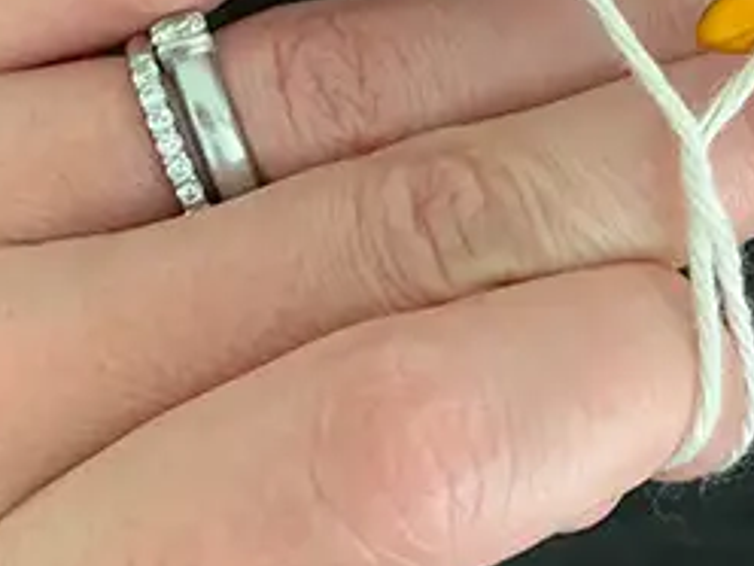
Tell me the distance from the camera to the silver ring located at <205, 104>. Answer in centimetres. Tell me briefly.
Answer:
The silver ring located at <205, 104> sits about 31.4 cm away.
